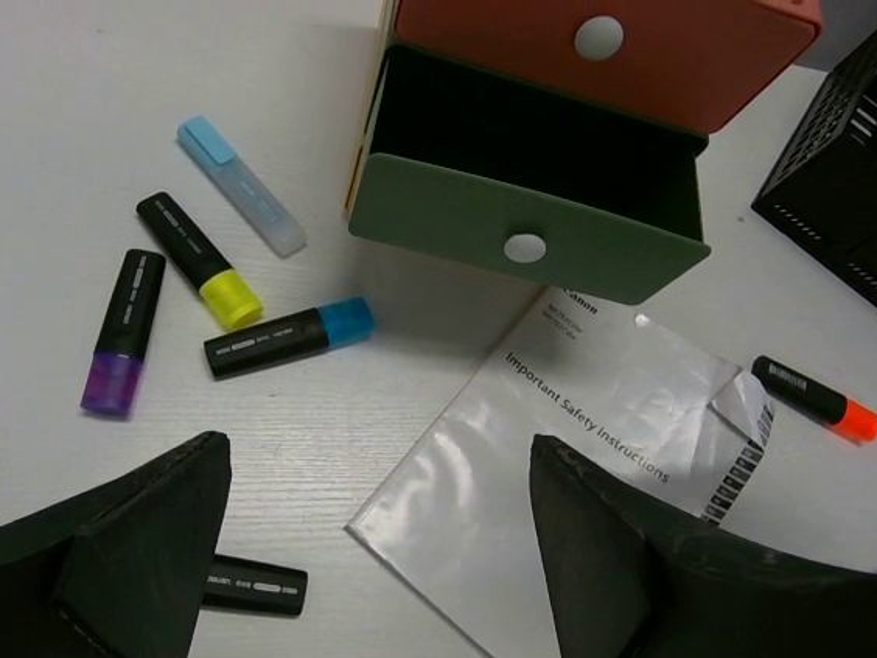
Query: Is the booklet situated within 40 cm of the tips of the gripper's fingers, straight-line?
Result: Yes.
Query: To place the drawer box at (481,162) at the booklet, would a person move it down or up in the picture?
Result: Down.
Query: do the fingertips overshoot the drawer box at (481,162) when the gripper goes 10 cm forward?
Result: No.
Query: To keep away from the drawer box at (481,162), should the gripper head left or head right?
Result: Left.
